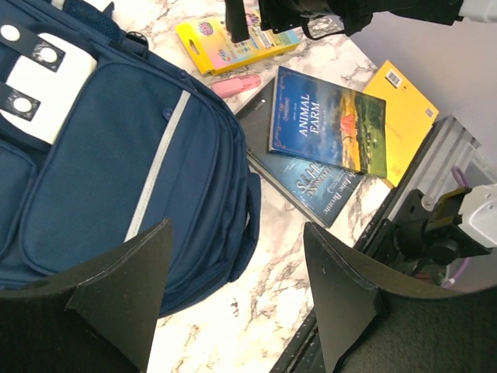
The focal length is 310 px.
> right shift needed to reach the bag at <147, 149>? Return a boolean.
False
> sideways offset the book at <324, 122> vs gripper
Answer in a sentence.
It comes to 12.5 centimeters right.
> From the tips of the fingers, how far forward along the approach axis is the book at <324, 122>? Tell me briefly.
Looks like 31.4 centimeters.
